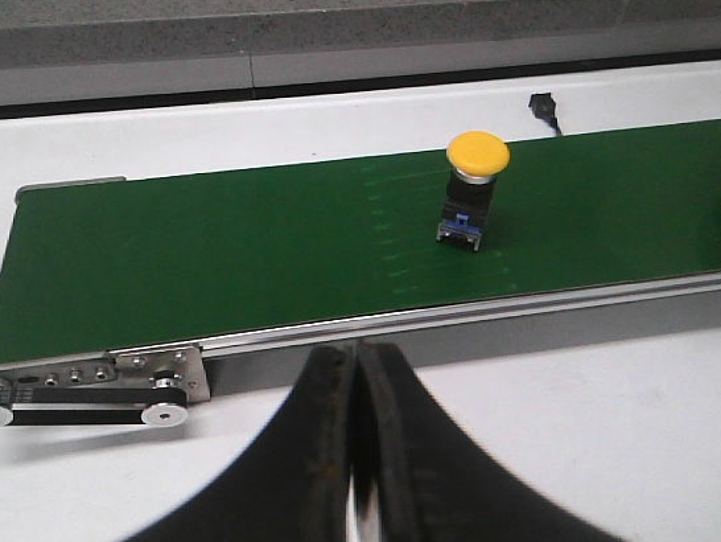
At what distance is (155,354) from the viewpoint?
38.8 centimetres

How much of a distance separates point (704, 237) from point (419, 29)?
0.322 m

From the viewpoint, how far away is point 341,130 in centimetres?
62.5

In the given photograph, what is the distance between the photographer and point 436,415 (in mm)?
92

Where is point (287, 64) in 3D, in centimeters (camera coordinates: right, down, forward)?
(-7.3, -20.5, 63.2)

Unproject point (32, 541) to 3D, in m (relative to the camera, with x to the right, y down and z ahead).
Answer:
(-0.191, 0.156, 0.384)

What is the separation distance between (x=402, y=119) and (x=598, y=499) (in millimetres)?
383

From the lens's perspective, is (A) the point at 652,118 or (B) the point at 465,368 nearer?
(B) the point at 465,368

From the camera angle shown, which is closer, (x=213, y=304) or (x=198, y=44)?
(x=213, y=304)

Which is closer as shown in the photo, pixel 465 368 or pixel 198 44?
pixel 465 368

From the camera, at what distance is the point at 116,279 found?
1.376ft

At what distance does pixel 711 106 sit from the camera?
659mm

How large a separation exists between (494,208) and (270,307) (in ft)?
0.577

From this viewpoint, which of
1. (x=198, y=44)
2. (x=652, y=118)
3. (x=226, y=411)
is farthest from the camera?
(x=652, y=118)

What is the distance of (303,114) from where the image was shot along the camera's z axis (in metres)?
0.640

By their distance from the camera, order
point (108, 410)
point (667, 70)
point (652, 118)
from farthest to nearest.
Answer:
point (667, 70) > point (652, 118) > point (108, 410)

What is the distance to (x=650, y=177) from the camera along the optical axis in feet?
1.581

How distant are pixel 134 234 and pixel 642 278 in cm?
33.9

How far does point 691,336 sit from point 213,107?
0.471 meters

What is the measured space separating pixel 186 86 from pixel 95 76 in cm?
8.4

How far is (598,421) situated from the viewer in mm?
439

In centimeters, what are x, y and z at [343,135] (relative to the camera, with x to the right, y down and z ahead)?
(-1.6, -13.1, 62.1)

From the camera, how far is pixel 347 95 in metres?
0.660
